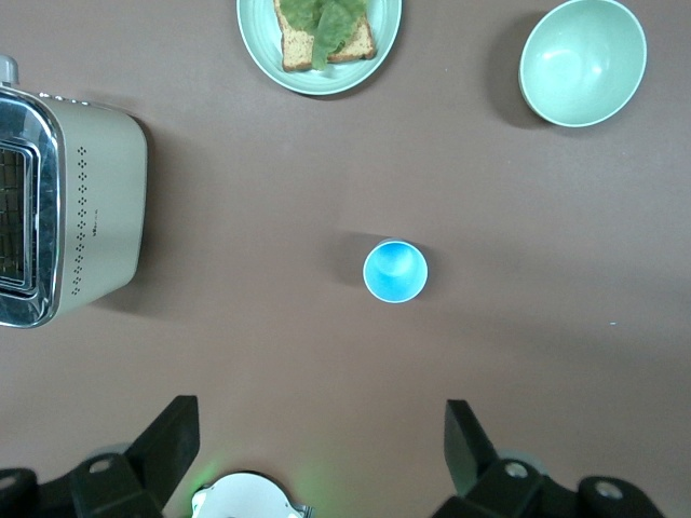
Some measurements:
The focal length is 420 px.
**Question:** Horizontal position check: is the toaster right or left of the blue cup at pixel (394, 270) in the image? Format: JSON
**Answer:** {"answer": "left"}

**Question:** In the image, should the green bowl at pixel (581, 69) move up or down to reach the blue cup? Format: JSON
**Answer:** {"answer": "down"}

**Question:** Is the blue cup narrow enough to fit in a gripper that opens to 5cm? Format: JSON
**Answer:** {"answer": false}

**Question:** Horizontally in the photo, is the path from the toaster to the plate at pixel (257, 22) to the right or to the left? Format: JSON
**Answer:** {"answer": "right"}

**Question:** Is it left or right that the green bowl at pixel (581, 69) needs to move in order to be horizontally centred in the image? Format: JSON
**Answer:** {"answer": "left"}

